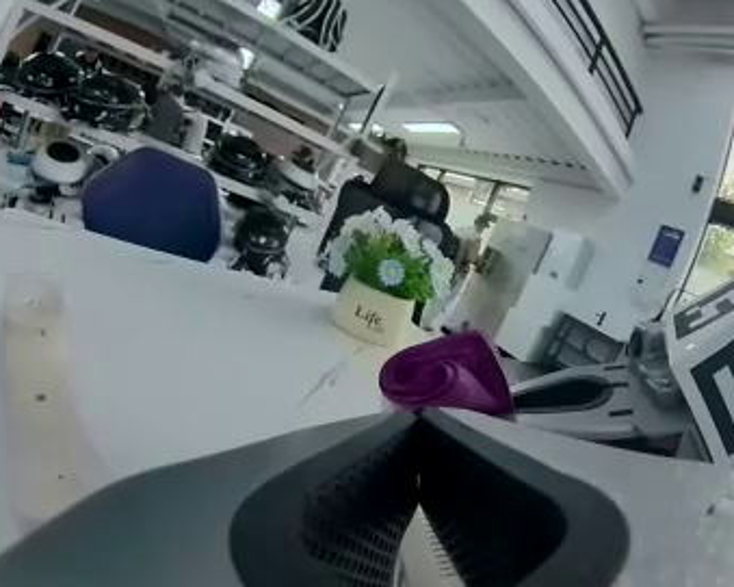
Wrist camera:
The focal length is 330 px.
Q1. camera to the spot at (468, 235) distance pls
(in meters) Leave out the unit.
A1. 4.12

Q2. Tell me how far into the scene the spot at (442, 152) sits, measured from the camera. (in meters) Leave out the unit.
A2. 5.13

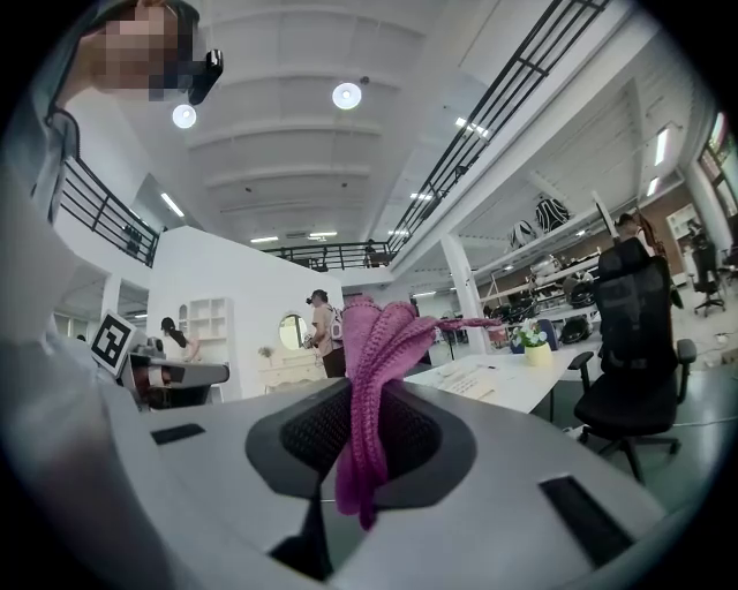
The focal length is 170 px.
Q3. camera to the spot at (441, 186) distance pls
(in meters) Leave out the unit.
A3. 2.86

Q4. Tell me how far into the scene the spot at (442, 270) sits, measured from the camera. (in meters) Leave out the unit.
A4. 5.51

